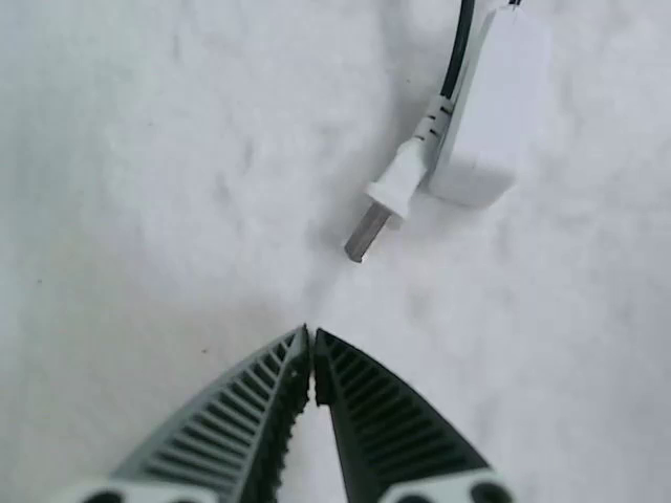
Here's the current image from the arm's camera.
Please tell me the depth of the white two-prong plug at <397, 190> as seen from the camera.
Answer:
approx. 14 centimetres
how far away is the surface at <585, 252> from the camera in this shot
Answer:
approx. 14 centimetres
What depth would a depth sensor at the camera report for the outlet block at <491, 105>?
Answer:
approx. 13 centimetres
camera to the surface at <423, 91> distance pls
Answer:
approx. 15 centimetres
How far is the white two-prong plug at <397, 190> to the surface at <403, 467>?
Answer:
approx. 8 centimetres
How far is it from the surface at <541, 78> over to the surface at <106, 380>?
Answer:
approx. 15 centimetres
how far away is the surface at <403, 467> from the camera in this shot
Answer:
approx. 8 centimetres
Depth estimate for the surface at <106, 380>, please.
Answer:
approx. 14 centimetres
